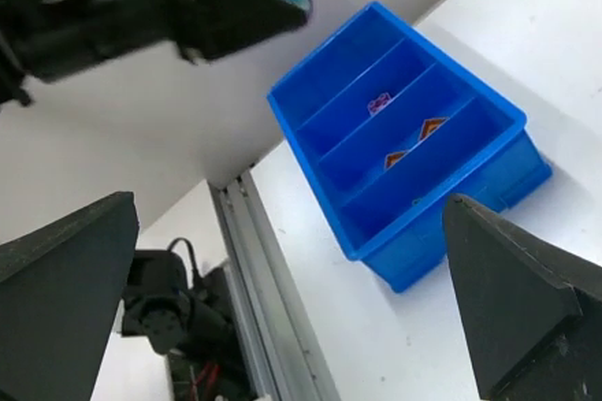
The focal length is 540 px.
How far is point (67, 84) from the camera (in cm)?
73.1
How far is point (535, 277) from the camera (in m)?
0.088
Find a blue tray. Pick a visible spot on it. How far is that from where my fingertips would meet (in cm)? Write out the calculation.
Where the fingertips would meet: at (287, 206), depth ≈ 14.9 cm
Blue tray: at (393, 130), depth ≈ 62.6 cm
Ahead = object depth - fingertip depth = 62.6 - 14.9 = 47.7 cm
Right of the fingertips ≈ 10.4 cm
Down from the fingertips ≈ -2.7 cm
Total distance = sqrt(ahead^2 + right^2 + down^2) = sqrt(47.7^2 + 10.4^2 + (-2.7)^2) = 48.9 cm
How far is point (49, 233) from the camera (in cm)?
10.8
